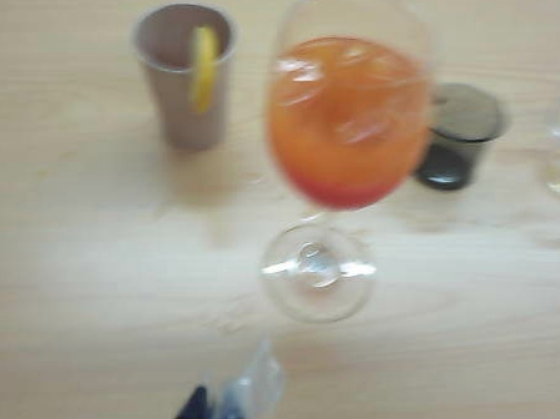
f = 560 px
**Which direction, left or right, aligns the end effector with the lemon slice?**
left

**how far forward along the gripper's pointing direction is the lemon slice relative to the finger tips
Give it in cm.**
27.8

**tool tip to the beige cylindrical cup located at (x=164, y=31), distance please
Give it in cm.**
36.2

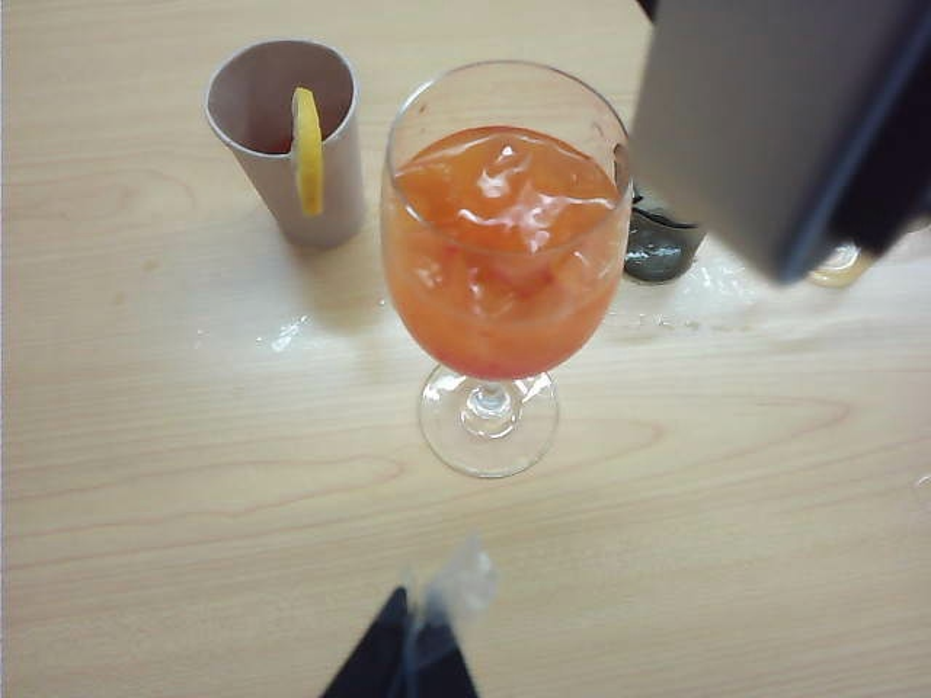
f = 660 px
**Which direction, left or right, aligns the end effector with the lemon slice located at (x=309, y=144)?**
left

**how far forward along the gripper's pointing direction is the lemon slice located at (x=309, y=144) relative to the finger tips
Give it in cm.**
21.8

**tool tip to the beige cylindrical cup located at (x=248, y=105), distance please
Give it in cm.**
31.9

